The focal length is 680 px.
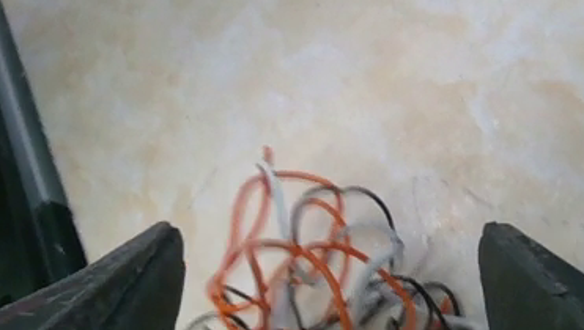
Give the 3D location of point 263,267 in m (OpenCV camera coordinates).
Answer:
(-0.009, 0.036, 0.241)

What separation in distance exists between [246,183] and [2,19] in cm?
21.9

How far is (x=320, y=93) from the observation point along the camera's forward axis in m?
0.25

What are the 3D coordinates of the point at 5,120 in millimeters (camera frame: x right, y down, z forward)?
(-139, -22, 343)

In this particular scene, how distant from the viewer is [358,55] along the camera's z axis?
0.823 ft

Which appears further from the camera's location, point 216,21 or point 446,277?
point 216,21

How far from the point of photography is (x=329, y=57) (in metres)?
0.26

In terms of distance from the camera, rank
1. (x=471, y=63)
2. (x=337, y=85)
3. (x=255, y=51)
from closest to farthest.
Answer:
1. (x=471, y=63)
2. (x=337, y=85)
3. (x=255, y=51)

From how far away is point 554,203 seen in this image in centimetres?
19.4

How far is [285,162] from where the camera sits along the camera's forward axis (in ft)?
0.82

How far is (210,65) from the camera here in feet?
0.95

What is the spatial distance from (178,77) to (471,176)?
143mm

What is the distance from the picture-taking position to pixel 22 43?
0.37 metres

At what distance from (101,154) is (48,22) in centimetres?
10.3

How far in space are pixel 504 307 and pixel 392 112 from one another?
0.368ft

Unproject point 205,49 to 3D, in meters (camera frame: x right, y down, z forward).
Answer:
(-0.037, -0.050, 0.296)

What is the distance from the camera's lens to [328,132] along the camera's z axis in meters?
0.25

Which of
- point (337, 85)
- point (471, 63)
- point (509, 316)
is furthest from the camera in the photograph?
point (337, 85)

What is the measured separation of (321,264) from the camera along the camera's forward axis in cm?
21.8

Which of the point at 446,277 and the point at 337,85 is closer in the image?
the point at 446,277

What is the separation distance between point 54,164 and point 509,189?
0.21 m

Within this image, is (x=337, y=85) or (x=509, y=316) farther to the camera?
(x=337, y=85)

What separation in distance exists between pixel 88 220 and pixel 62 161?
0.131ft
